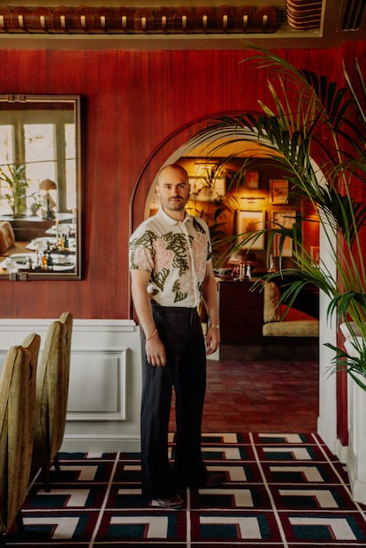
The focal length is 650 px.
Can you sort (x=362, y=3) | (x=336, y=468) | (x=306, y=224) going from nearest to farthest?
(x=362, y=3) → (x=336, y=468) → (x=306, y=224)

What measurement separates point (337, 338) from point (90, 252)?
170 centimetres

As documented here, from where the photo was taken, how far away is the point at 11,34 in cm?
391

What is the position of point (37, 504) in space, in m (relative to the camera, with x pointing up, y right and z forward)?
(-1.18, -0.74, 3.32)

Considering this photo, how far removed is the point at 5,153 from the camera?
421 cm

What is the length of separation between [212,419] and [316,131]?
2288 millimetres

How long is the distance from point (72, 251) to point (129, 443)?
130cm

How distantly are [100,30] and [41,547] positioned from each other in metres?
2.82

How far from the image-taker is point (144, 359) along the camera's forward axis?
3.40 meters

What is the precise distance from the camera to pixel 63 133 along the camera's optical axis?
4191 mm

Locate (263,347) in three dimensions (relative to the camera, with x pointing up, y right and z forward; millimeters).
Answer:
(-844, 920, 7480)

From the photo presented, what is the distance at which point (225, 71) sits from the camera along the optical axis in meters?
4.18

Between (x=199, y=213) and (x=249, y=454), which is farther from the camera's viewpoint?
(x=199, y=213)

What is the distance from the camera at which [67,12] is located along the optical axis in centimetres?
374

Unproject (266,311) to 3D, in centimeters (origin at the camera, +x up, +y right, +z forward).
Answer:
(-43, 95, 739)

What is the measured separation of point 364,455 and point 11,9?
328 cm

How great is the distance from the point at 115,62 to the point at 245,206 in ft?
21.6

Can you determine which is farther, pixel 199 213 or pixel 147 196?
pixel 199 213

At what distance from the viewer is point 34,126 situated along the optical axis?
418cm

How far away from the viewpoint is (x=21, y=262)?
4270mm

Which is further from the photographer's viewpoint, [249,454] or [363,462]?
[249,454]

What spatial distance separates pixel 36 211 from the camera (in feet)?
13.8

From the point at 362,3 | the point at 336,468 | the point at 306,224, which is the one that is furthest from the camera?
the point at 306,224
